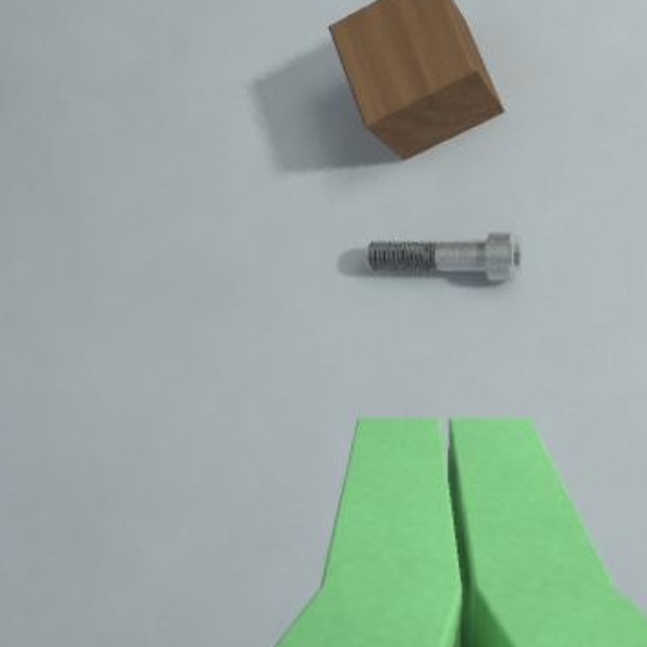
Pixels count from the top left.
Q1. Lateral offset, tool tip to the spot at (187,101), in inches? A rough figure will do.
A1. 4 in left.

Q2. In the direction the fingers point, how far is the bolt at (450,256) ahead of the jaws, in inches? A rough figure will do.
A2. About 9 in.

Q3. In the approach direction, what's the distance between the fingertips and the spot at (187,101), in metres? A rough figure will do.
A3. About 0.32 m.

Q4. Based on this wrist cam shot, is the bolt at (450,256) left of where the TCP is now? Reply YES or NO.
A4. NO.

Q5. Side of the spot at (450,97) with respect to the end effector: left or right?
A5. Right.

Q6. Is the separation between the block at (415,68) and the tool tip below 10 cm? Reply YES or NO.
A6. NO.

